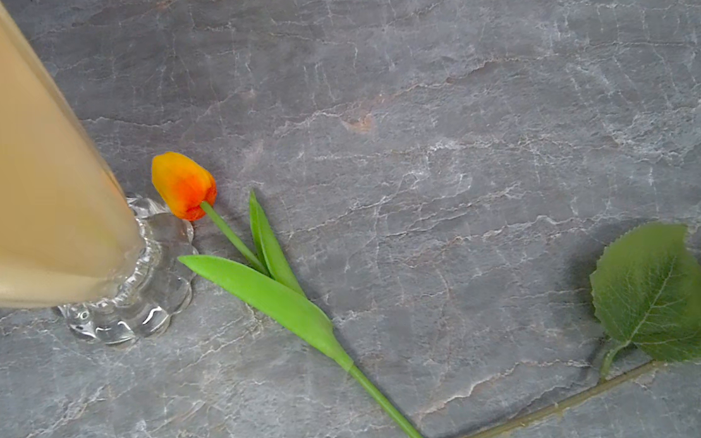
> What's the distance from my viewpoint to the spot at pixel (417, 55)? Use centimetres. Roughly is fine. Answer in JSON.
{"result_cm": 32}
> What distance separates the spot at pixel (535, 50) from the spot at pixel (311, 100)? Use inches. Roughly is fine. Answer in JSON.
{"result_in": 6}
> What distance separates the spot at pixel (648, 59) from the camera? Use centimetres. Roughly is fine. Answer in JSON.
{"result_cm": 32}
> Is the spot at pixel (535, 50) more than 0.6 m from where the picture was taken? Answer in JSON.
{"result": false}
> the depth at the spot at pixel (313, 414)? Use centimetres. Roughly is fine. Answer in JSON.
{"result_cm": 23}
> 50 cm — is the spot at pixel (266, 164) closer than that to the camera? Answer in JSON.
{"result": true}
